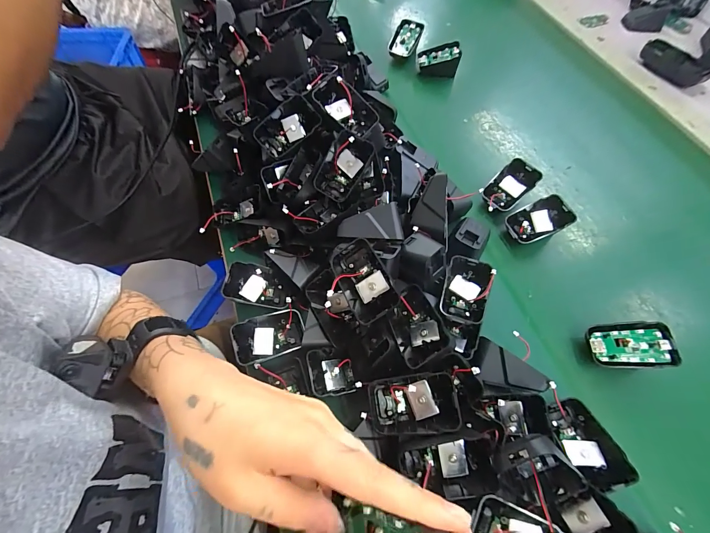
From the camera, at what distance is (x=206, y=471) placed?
16.5cm

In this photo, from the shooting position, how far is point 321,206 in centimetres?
36.6

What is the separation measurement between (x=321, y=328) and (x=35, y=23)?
39.5 centimetres

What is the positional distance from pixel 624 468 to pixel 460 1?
1.018 metres

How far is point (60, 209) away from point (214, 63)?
0.981 feet

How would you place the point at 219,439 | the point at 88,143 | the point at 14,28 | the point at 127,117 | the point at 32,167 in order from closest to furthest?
the point at 219,439 → the point at 14,28 → the point at 32,167 → the point at 88,143 → the point at 127,117

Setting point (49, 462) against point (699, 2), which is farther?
point (699, 2)

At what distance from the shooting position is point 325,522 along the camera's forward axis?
7.02 inches

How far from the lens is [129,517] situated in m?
0.213

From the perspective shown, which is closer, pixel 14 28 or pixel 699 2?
pixel 14 28

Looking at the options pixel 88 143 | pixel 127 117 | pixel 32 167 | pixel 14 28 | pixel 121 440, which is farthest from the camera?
pixel 127 117

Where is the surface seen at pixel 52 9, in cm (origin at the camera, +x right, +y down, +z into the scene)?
(-29.2, -24.8, 30.8)

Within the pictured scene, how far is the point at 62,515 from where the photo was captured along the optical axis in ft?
0.586

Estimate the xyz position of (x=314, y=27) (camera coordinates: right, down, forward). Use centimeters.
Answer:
(-5.0, -29.8, 39.8)

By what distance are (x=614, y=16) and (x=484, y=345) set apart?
0.781 metres

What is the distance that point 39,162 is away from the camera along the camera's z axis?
45.1 centimetres

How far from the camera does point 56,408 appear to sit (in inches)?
7.58

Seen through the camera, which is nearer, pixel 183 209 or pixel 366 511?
pixel 366 511

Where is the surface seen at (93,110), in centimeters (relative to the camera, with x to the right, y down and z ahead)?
(-46.2, -27.5, 56.4)

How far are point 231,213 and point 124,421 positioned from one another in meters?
0.244

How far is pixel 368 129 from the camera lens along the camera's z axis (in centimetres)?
35.7

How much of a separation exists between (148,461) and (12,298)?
14.5 centimetres

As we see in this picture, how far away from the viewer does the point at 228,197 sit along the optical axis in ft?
1.314
